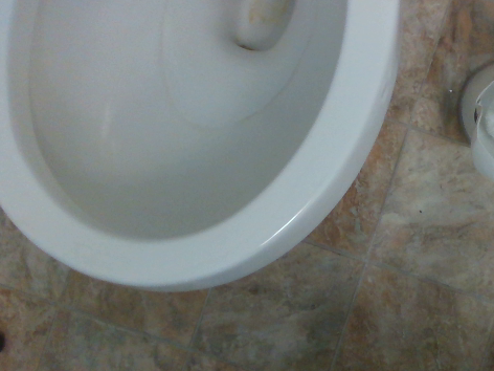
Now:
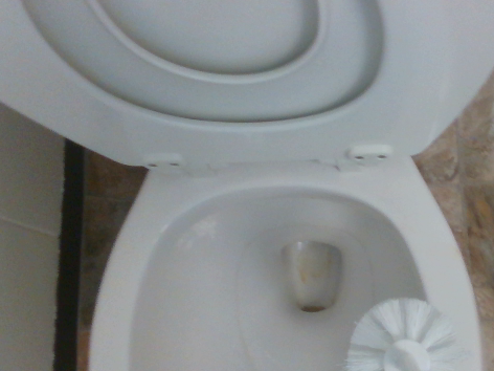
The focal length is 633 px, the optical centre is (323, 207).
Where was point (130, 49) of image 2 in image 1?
out of view
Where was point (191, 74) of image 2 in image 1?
out of view
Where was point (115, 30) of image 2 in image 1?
out of view
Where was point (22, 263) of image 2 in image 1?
out of view
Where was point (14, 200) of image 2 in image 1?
out of view
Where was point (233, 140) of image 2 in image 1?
out of view
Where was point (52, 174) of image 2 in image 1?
out of view
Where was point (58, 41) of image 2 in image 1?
out of view
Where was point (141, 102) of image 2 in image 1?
out of view
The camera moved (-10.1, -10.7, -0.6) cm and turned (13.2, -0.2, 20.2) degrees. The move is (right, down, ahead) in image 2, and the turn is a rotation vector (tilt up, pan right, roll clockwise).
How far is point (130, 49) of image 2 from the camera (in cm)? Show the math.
Match in image 1: out of view, so can't triangulate
Depth by eye ≈ 42.8 cm
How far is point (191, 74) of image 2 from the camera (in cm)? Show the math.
Match in image 1: out of view, so can't triangulate
Depth by eye ≈ 45.1 cm
